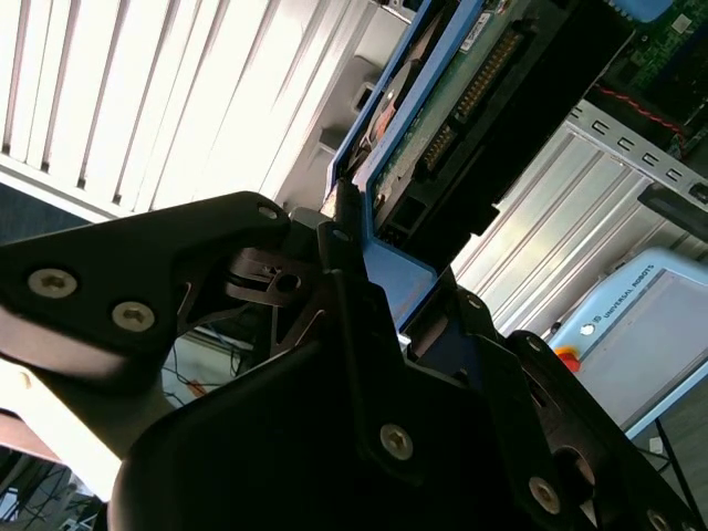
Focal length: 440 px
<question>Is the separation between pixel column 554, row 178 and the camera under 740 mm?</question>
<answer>yes</answer>
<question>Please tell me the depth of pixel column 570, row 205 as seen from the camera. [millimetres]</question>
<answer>487 mm</answer>
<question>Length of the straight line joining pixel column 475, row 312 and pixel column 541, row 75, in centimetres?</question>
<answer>6.5 cm</answer>
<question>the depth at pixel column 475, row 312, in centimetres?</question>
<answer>12.4 cm</answer>
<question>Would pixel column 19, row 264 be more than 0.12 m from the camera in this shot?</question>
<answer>no</answer>
